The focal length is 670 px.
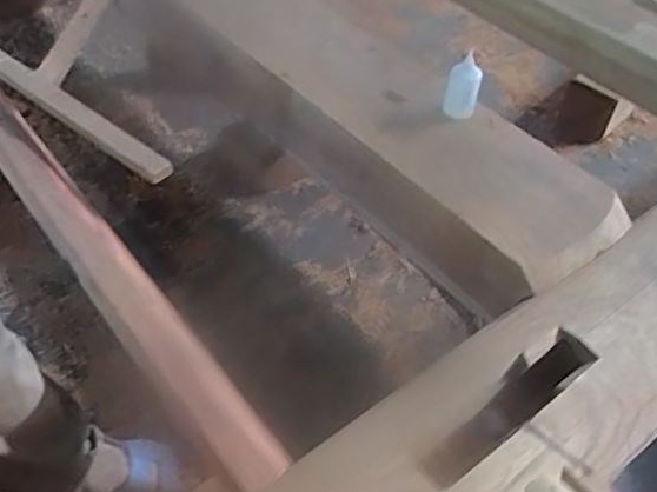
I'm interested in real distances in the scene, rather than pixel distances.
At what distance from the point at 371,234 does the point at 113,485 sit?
0.712m

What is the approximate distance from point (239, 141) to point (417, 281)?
1.648 ft

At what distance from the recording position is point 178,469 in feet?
3.455

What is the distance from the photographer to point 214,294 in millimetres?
1352

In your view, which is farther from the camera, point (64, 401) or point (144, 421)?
point (144, 421)

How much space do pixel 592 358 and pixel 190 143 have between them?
108.1cm

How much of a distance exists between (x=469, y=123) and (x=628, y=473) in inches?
25.69

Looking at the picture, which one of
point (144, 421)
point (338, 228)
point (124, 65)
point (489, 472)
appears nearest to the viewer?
point (489, 472)

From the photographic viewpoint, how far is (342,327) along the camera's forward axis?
1298mm

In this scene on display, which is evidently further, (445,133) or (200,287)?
(200,287)

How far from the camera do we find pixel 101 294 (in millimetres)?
928

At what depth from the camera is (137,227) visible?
58.48 inches

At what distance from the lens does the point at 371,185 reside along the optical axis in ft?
3.705

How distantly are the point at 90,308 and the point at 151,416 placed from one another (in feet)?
0.847

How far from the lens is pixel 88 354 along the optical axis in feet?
3.943

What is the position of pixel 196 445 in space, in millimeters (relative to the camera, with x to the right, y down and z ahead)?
(-214, 322, 1076)

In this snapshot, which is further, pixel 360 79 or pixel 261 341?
pixel 261 341

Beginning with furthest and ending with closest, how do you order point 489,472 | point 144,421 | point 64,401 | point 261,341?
point 261,341, point 144,421, point 64,401, point 489,472

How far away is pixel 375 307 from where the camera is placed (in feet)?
4.391

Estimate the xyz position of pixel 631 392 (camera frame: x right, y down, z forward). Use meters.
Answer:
(0.361, 0.175, 0.795)

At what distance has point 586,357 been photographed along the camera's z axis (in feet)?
2.690

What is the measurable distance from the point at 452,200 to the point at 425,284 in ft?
1.252

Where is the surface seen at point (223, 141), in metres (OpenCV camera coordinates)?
(-0.239, -0.236, 1.508)
